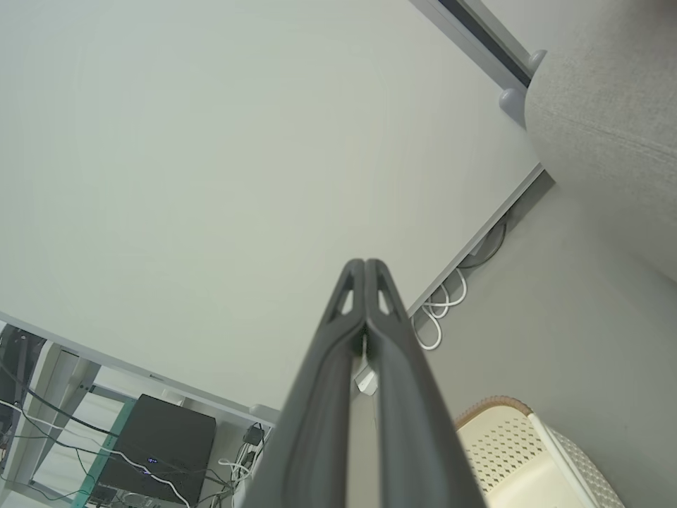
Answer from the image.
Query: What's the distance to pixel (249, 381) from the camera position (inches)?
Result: 35.5 inches
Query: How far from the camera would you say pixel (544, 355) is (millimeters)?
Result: 551 millimeters
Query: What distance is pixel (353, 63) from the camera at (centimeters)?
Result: 57.0 centimeters
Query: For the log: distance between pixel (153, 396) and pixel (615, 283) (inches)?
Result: 85.8 inches
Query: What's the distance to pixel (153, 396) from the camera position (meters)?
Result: 1.954 meters
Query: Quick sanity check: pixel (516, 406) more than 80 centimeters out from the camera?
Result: no
